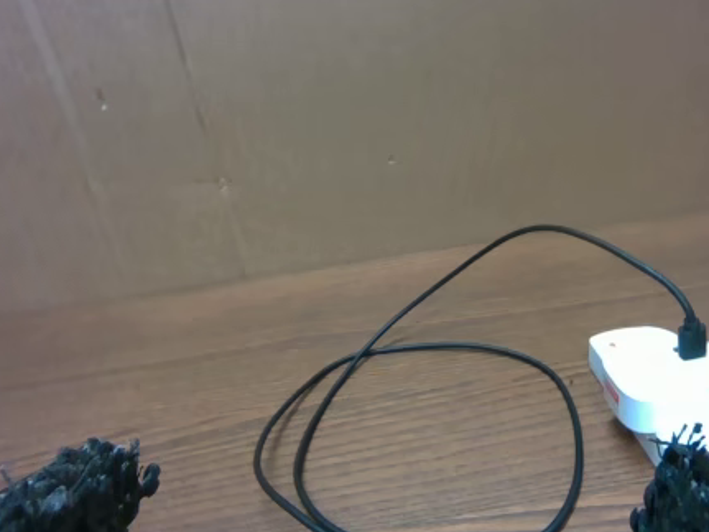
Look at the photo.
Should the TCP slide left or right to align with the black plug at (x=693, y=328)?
right

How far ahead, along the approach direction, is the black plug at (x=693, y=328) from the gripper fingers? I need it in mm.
190

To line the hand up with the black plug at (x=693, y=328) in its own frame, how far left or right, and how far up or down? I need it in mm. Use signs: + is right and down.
165, 81

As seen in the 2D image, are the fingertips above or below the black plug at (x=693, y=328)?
below

